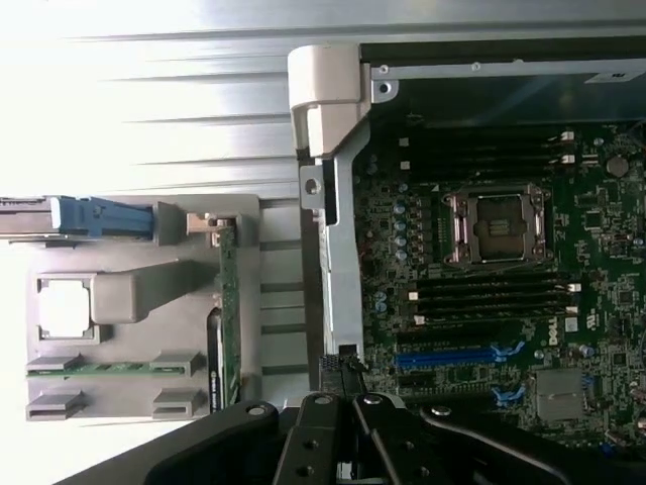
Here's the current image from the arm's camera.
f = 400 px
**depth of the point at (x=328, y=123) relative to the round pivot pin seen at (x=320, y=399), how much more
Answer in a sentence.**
Relative to the round pivot pin seen at (x=320, y=399), the point at (x=328, y=123) is further back by 10.1 cm.

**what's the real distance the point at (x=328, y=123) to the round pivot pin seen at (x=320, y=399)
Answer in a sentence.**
The round pivot pin seen at (x=320, y=399) lies at a distance from the point at (x=328, y=123) of about 14.7 cm.

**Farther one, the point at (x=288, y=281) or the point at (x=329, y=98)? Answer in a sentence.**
When the point at (x=288, y=281) and the point at (x=329, y=98) are compared by camera distance, the farther is the point at (x=288, y=281).

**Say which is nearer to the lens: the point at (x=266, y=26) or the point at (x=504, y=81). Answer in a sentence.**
From the camera's viewpoint, the closer of the point at (x=266, y=26) and the point at (x=504, y=81) is the point at (x=504, y=81).

